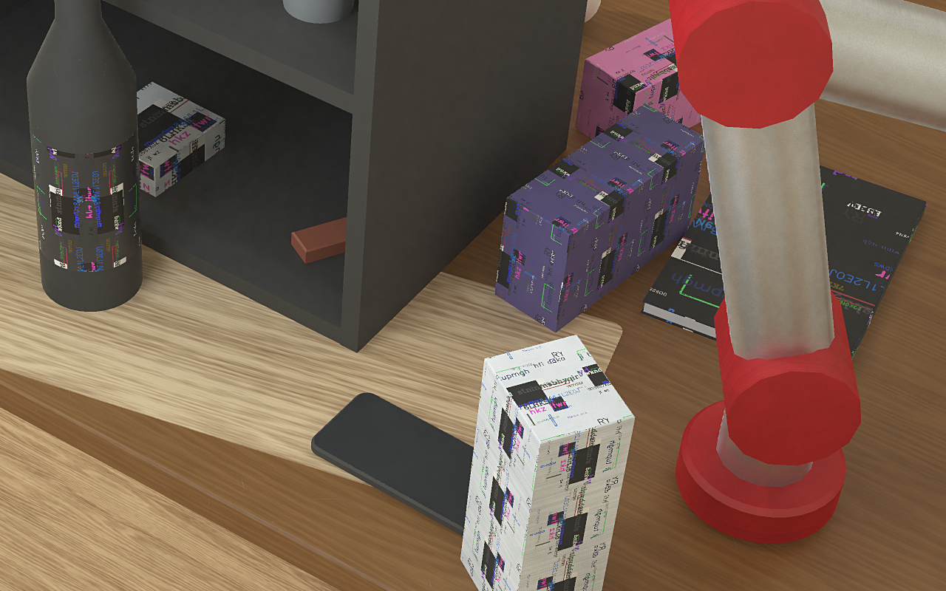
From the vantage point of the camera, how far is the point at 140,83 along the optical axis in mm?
1730

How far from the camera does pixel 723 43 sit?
1153 mm

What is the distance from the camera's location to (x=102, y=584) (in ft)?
8.228

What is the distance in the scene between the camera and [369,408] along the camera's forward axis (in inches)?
58.15

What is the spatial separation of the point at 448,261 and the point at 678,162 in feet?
0.638

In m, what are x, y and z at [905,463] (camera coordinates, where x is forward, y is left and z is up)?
(1.493, -0.314, -0.122)

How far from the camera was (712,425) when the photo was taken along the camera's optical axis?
1456 mm

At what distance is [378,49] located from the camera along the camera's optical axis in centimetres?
135.0

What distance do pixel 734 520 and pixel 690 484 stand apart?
40 mm

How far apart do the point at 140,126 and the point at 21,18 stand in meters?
0.222

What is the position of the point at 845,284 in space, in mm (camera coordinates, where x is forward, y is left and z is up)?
(1617, -293, 8)

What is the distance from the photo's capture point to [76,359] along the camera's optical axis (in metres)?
1.501

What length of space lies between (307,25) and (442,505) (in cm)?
34.8

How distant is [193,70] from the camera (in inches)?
68.88

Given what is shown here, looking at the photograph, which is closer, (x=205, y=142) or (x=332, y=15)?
(x=332, y=15)

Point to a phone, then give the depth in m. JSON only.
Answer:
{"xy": [400, 457], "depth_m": 1.443}

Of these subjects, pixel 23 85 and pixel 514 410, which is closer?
pixel 514 410

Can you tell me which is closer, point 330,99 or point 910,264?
point 330,99
